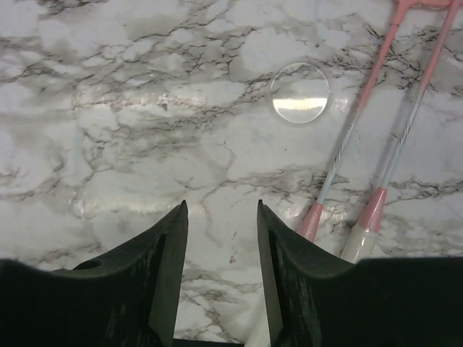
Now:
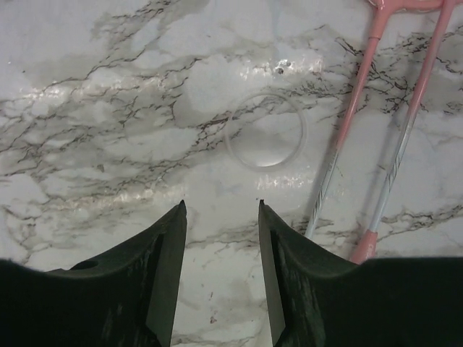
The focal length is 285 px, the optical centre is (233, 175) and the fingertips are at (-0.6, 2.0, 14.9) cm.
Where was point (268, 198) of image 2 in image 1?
[294, 150]
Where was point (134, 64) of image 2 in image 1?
[205, 28]
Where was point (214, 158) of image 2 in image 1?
[255, 110]
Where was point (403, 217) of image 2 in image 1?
[411, 184]
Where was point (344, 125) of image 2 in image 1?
[364, 94]
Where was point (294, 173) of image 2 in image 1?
[319, 131]
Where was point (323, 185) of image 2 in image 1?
[342, 144]
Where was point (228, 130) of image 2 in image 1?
[270, 88]
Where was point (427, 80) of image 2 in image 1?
[434, 64]
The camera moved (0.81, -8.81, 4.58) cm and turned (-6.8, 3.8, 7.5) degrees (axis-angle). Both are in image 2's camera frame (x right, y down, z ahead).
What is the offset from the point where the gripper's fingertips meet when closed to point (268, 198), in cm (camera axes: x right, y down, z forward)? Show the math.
Same point in image 1: (294, 150)
Lens distortion: small
Corrected for the turn = (294, 150) rotated by (6.8, -3.8, -7.5) degrees = (269, 109)
Shift in y = 109 - 198 = -89 px
Pixels from centre = 109 - 175 = -66 px
Depth = (focal length * move down - pixels from centre * move ahead) / shift = (285 * (-8.81) - (-66) * 4.58) / (-89) = (-2510.85 - (-302.28)) / (-89) = -2208.57 / (-89) = 24.8 cm
Right of the camera = (x - centre x) * depth / focal length = (268 - 233) * 24.8 / 285 = 3.0 cm
Down from the camera = (y - centre y) * depth / focal length = (198 - 175) * 24.8 / 285 = 2.0 cm
From the fingertips = (right, down, depth) - fingertips = (3.0, 2.0, 24.8) - (-0.6, 2.0, 14.9) = (3.6, 0.0, 9.9) cm
Between the fingers? no
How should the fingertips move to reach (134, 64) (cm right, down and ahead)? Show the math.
Same point in image 1: (205, 28)
Lens distortion: small
Corrected for the turn = (205, 28) rotated by (6.8, -3.8, -7.5) degrees = (160, -13)
Shift in y = -13 - 64 = -77 px
Pixels from centre = -13 - 175 = -188 px
Depth = (focal length * move down - pixels from centre * move ahead) / shift = (285 * (-8.81) - (-188) * 4.58) / (-77) = (-2510.85 - (-861.04)) / (-77) = -1649.81 / (-77) = 21.4 cm
Right of the camera = (x - centre x) * depth / focal length = (134 - 233) * 21.4 / 285 = -7.4 cm
Down from the camera = (y - centre y) * depth / focal length = (64 - 175) * 21.4 / 285 = -8.3 cm
From the fingertips = (right, down, depth) - fingertips = (-7.4, -8.3, 21.4) - (-0.6, 2.0, 14.9) = (-6.8, -10.3, 6.5) cm
Between the fingers? no
